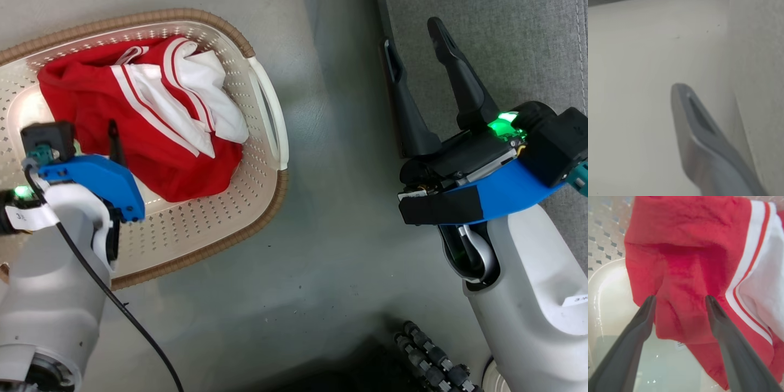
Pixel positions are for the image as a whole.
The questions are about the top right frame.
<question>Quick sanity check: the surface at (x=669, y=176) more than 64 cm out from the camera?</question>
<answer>Nope.</answer>
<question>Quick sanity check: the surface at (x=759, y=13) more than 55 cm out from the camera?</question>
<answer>Nope.</answer>
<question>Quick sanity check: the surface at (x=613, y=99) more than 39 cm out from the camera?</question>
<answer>Yep.</answer>
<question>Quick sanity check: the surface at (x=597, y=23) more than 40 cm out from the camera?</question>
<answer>Yep.</answer>
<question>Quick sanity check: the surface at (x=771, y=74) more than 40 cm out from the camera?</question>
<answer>Nope.</answer>
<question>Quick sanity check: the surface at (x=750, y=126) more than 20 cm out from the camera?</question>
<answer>Yep.</answer>
